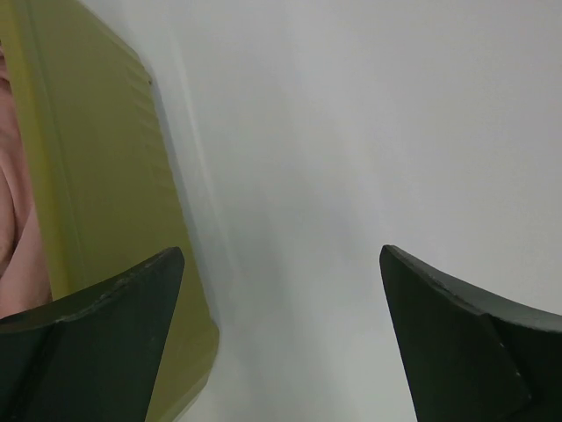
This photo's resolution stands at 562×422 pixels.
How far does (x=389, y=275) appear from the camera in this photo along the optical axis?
136mm

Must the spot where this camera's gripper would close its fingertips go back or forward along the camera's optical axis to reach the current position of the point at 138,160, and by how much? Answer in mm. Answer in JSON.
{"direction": "forward", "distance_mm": 89}

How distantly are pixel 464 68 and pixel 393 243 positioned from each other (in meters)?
0.16

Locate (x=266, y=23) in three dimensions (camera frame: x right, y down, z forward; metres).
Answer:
(-0.014, -0.180, 0.321)

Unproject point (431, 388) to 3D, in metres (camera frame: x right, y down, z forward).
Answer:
(0.044, 0.052, 0.098)

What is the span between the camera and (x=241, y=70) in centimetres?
32.1

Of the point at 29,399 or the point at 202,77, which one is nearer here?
the point at 29,399

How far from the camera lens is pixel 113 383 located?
9.0cm

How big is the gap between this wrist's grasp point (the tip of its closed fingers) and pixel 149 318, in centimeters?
5.9

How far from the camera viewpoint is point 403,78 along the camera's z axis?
294 millimetres

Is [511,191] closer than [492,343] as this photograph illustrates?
No

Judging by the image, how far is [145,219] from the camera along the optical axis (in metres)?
0.22

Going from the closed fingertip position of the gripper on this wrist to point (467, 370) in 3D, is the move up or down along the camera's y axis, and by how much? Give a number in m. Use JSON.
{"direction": "down", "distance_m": 0.020}

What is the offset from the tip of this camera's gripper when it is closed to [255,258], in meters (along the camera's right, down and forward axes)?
(-0.021, 0.023, 0.151)

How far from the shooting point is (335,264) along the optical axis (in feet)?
0.94

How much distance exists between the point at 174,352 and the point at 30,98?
0.16m

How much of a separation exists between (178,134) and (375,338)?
25.5 centimetres

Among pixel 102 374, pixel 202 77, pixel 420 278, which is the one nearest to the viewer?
pixel 102 374

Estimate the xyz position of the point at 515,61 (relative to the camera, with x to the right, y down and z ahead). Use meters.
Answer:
(0.195, -0.126, 0.276)

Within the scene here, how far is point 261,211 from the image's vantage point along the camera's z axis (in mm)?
304

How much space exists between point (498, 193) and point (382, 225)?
0.10 m

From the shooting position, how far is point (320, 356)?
28.2 cm

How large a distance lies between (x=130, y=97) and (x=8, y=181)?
4.62 inches

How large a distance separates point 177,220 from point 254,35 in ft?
0.62

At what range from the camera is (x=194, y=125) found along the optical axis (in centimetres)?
32.3

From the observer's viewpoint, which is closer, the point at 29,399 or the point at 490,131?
the point at 29,399

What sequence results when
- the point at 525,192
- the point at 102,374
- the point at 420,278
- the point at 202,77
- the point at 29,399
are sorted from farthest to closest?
the point at 202,77 > the point at 525,192 > the point at 420,278 > the point at 102,374 > the point at 29,399
